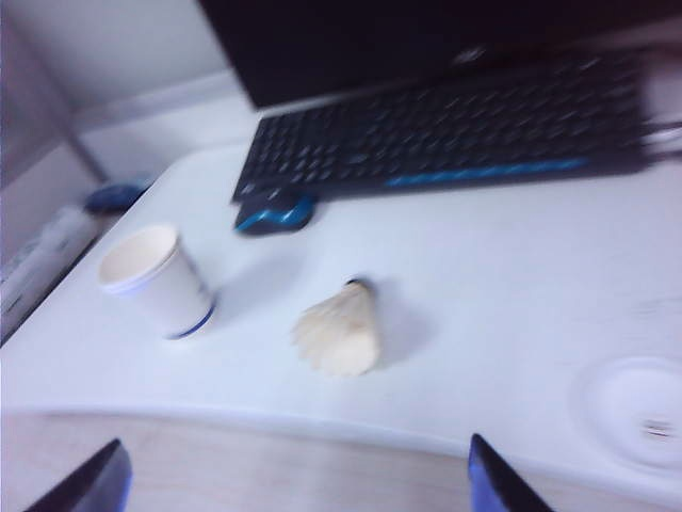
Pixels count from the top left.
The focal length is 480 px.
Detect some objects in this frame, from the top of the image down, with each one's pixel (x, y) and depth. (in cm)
black monitor: [282, 50]; 54.7 cm
black keyboard: [575, 115]; 43.6 cm
black computer mouse: [277, 210]; 50.5 cm
white paper cup: [150, 269]; 37.7 cm
white shuttlecock: [338, 335]; 36.8 cm
white round lid: [632, 408]; 26.2 cm

